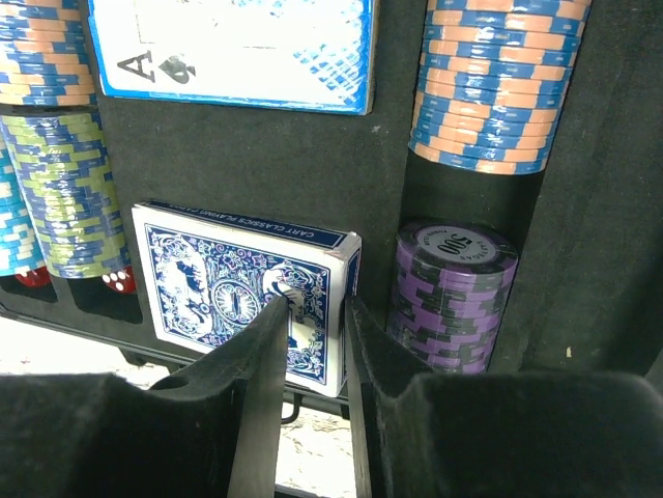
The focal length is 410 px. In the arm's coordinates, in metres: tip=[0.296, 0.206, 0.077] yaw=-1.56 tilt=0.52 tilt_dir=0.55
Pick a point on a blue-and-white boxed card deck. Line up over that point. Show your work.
Blue-and-white boxed card deck: at (214, 267)
Going straight down, the gripper lands at: (318, 305)
Gap right in the image ≈ -0.042 m
Gap up in the image ≈ 0.009 m
Image right, in the arm's axes = (cos(yaw), sin(yaw)) = (cos(-1.56), sin(-1.56)) = (0.011, -1.000)
Image up, in the arm's axes = (-sin(yaw), cos(yaw)) = (1.000, 0.011)
Move = gap right × image right + gap up × image up = -0.042 × (0.011, -1.000) + 0.009 × (1.000, 0.011) = (0.009, 0.042) m
Goal = tip + move = (0.296, 0.206) + (0.009, 0.042) = (0.305, 0.248) m
Distance to move = √(0.009² + 0.042²) = 0.043 m
Lined up before moving (within 0.02 m)? 0.043 ≥ 0.02, so no
